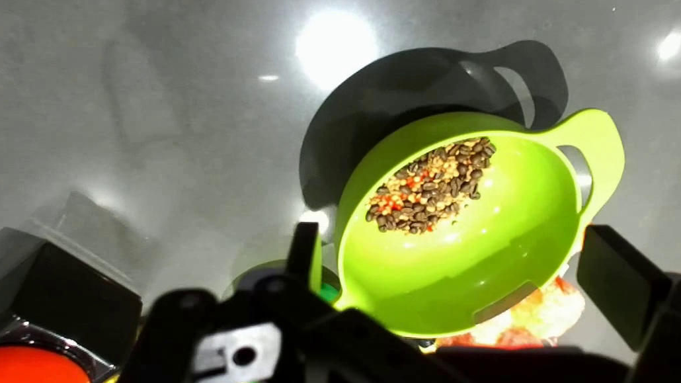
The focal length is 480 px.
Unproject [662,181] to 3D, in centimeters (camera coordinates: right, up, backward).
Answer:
(32.6, 1.0, -47.7)

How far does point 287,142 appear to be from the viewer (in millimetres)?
383

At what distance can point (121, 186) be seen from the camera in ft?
1.240

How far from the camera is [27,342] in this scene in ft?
1.130

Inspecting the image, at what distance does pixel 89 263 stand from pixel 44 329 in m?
0.075

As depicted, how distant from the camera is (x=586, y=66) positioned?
39.1 centimetres

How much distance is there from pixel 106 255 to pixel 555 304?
1.286 feet

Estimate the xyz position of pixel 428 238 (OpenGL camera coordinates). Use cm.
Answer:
(8.1, -4.4, -44.6)

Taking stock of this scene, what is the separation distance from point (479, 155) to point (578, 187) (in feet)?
0.269

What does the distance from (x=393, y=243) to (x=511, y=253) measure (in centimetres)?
10.4

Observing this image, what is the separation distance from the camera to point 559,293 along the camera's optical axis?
1.431 ft

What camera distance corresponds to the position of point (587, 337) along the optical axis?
599mm

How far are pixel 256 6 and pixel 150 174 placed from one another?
5.90 inches

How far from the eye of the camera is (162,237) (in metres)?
0.409

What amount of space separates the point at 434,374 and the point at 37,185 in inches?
14.73

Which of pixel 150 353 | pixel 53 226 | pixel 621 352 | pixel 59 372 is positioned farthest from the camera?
pixel 621 352

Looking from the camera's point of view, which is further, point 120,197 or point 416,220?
point 416,220

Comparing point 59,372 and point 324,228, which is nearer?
point 59,372

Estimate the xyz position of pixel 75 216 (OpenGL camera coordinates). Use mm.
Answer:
(-203, -19, -385)

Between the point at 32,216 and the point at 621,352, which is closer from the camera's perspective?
the point at 32,216

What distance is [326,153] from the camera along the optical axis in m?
0.394

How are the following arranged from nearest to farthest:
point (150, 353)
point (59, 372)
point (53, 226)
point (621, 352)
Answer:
point (150, 353) < point (59, 372) < point (53, 226) < point (621, 352)

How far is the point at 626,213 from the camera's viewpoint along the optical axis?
0.494 metres
